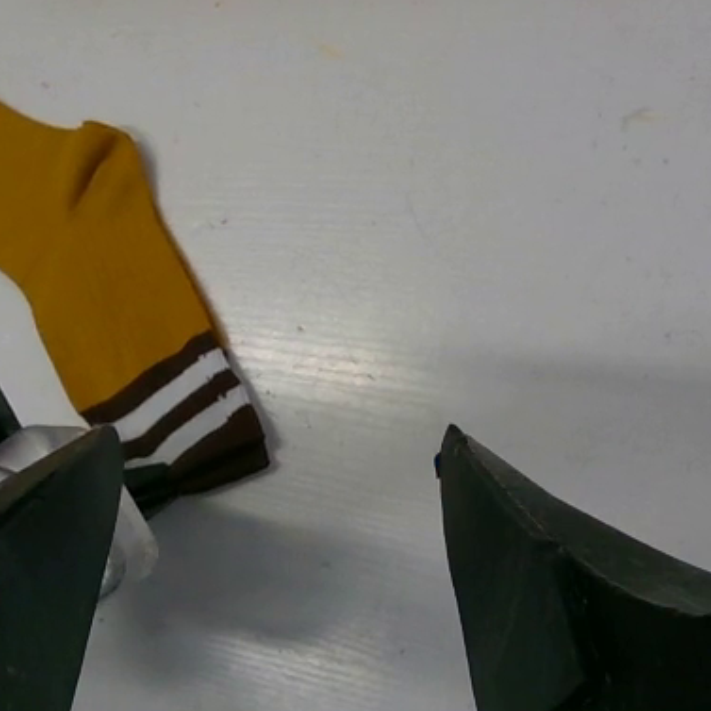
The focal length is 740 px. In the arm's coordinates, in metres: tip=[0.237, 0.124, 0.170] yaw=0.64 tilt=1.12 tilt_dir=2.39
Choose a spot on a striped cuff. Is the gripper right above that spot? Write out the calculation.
Striped cuff: pixel (185, 419)
Where the gripper would land: (436, 484)
Error right in the picture: about -0.110 m
Error up in the picture: about 0.031 m
Picture right, in the arm's axes = (cos(yaw), sin(yaw)) = (cos(0.64), sin(0.64)) = (0.802, 0.597)
Picture up, in the arm's axes = (-sin(yaw), cos(yaw)) = (-0.597, 0.802)
Move = error right * picture right + error up * picture up = -0.110 * (0.802, 0.597) + 0.031 * (-0.597, 0.802) = (-0.107, -0.041) m
Goal = tip + move = (0.237, 0.124) + (-0.107, -0.041) = (0.130, 0.083) m
Length of the move = sqrt((-0.107)^2 + (-0.041)^2) = 0.115 m
Lined up (within 0.02 m)? 0.115 >= 0.02, so no
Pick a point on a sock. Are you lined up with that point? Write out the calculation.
Sock: pixel (51, 202)
Where the gripper would land: (436, 484)
Error right in the picture: about -0.191 m
Error up in the picture: about 0.147 m
Picture right, in the arm's axes = (cos(yaw), sin(yaw)) = (cos(0.64), sin(0.64)) = (0.802, 0.597)
Picture up, in the arm's axes = (-sin(yaw), cos(yaw)) = (-0.597, 0.802)
Move = error right * picture right + error up * picture up = -0.191 * (0.802, 0.597) + 0.147 * (-0.597, 0.802) = (-0.241, 0.004) m
Goal = tip + move = (0.237, 0.124) + (-0.241, 0.004) = (-0.004, 0.128) m
Length of the move = sqrt((-0.241)^2 + 0.004^2) = 0.241 m
Lined up (within 0.02 m)? 0.241 >= 0.02, so no
